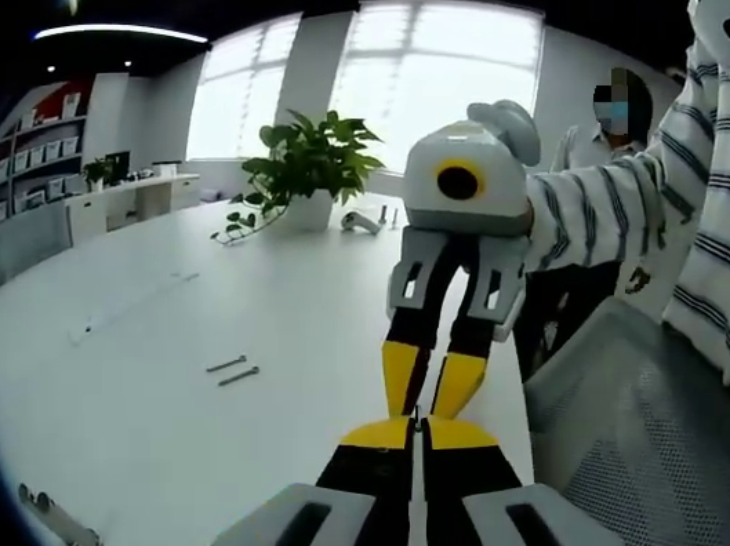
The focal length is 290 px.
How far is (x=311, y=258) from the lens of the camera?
0.643m

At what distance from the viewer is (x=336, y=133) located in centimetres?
77.2

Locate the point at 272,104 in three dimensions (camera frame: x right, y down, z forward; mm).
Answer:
(-1064, -1813, 2690)

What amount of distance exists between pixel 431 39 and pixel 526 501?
2.883m

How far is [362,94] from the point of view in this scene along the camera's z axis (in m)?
2.292

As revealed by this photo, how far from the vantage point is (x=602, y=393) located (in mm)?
199

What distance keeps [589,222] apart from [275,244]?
2.149 feet

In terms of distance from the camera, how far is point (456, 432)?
0.088 m

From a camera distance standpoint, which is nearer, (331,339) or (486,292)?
(486,292)

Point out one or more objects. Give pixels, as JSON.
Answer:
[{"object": "striped sleeve", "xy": [598, 214]}]

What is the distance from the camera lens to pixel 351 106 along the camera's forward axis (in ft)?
7.745

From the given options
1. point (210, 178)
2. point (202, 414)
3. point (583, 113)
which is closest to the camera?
point (202, 414)

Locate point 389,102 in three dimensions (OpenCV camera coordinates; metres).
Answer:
(0.160, -1.482, 2.238)

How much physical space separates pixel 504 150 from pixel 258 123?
3.388m

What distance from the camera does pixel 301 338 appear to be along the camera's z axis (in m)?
0.365

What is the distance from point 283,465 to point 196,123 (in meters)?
4.332

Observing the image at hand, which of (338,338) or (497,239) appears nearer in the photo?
(497,239)

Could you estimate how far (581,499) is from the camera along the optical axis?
0.459 ft
